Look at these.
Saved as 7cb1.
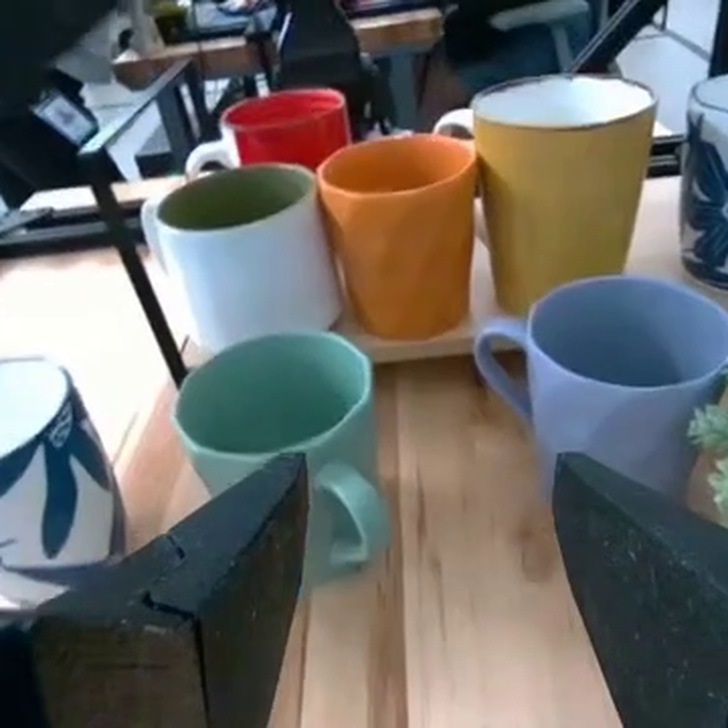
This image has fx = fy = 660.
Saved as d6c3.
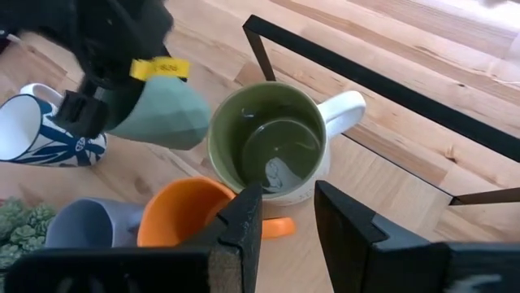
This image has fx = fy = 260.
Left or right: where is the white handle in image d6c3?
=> Right.
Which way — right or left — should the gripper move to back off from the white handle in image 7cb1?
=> Right.
